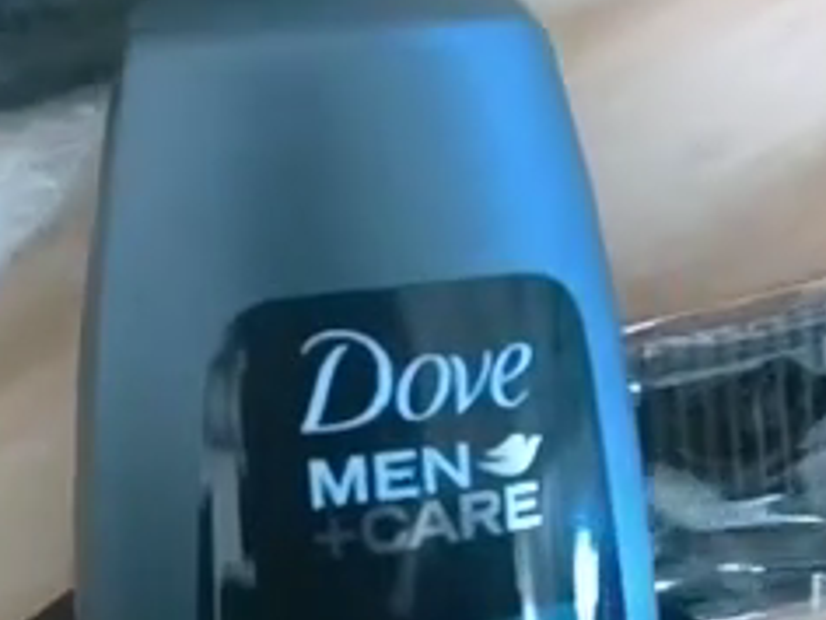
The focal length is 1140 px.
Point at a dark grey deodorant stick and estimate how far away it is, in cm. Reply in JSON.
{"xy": [369, 614], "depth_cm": 7.3}
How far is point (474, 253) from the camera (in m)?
0.072
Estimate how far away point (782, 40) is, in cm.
9.2
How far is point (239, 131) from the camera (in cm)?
7.1
